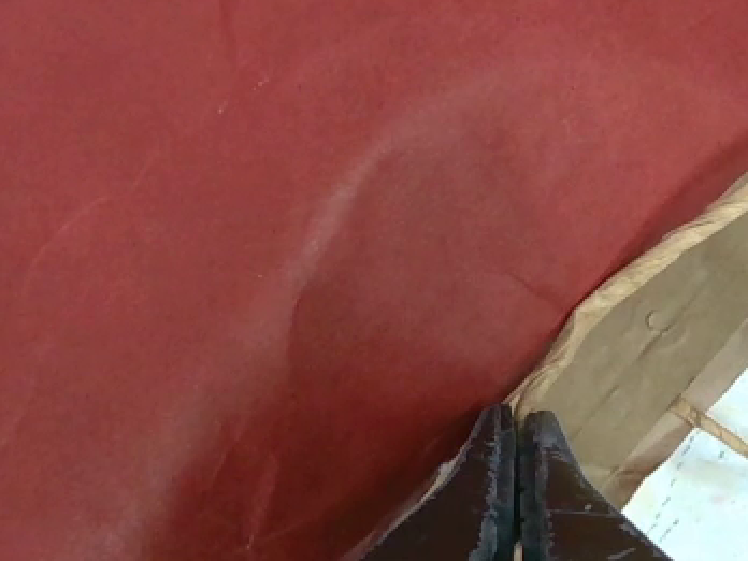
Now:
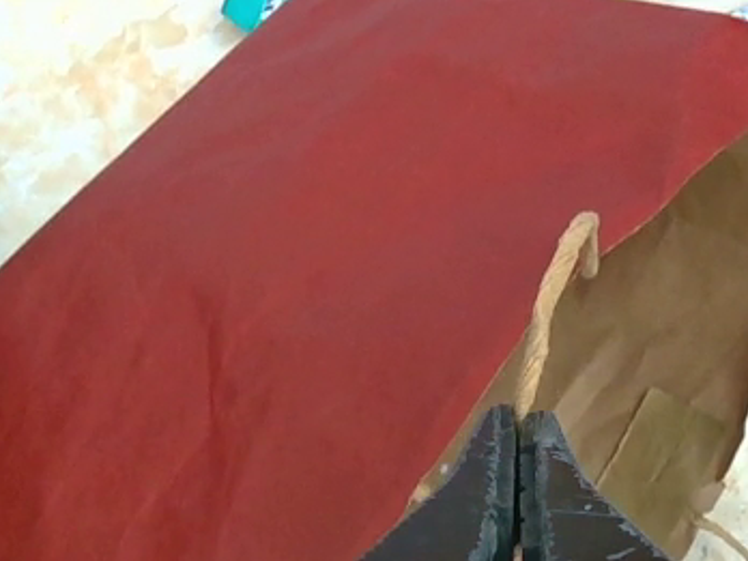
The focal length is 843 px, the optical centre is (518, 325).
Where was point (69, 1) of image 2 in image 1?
out of view
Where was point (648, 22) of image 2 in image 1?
out of view
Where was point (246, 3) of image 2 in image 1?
out of view
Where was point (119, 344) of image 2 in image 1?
out of view
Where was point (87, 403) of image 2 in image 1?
out of view
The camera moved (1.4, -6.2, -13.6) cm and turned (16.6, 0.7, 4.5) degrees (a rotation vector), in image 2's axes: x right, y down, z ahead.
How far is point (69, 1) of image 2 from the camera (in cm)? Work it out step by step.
Same point in image 1: out of view, so can't triangulate
Depth by eye ≈ 51.3 cm
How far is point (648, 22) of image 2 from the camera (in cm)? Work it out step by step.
Same point in image 1: out of view, so can't triangulate
Depth by eye ≈ 29.8 cm
